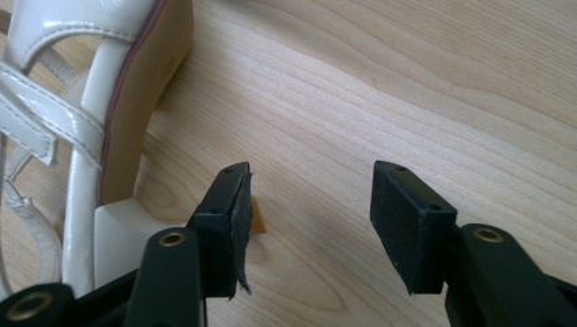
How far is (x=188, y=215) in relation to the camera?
0.456ft

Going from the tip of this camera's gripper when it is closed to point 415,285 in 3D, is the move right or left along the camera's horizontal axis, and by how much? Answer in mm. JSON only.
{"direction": "right", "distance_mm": 23}

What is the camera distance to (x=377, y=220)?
0.097 m

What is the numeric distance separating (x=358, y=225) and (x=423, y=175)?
0.040m

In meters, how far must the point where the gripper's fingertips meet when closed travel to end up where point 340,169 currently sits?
0.034

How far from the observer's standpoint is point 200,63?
0.158 meters

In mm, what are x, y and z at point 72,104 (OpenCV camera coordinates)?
(-65, -18, 89)

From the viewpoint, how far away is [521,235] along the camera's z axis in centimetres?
13.3

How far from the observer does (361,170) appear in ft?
0.466

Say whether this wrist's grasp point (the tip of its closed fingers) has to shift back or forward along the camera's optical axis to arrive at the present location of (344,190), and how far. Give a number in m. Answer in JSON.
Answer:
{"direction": "forward", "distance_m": 0.028}

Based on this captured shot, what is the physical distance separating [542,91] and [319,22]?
0.395ft

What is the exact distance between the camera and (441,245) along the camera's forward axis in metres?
0.071

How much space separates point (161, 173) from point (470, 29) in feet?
0.588

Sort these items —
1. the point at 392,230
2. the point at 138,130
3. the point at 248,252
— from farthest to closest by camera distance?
the point at 248,252, the point at 138,130, the point at 392,230

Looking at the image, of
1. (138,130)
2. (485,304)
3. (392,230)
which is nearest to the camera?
(485,304)

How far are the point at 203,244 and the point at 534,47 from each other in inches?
7.53

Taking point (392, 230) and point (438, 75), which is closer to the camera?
point (392, 230)

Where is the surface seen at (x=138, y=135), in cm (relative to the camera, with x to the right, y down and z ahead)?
(-5.8, -1.1, 11.5)

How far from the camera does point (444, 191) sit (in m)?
0.139

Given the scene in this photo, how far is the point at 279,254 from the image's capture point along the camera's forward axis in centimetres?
13.4

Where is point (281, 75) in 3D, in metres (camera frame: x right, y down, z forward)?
(-0.004, -0.046, 0.155)

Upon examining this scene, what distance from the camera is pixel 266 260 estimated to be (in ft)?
0.437

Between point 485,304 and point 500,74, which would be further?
point 500,74

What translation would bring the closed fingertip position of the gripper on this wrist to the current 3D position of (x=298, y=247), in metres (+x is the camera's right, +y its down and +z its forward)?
(-0.004, 0.032, 0.022)

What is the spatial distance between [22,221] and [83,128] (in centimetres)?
9.0
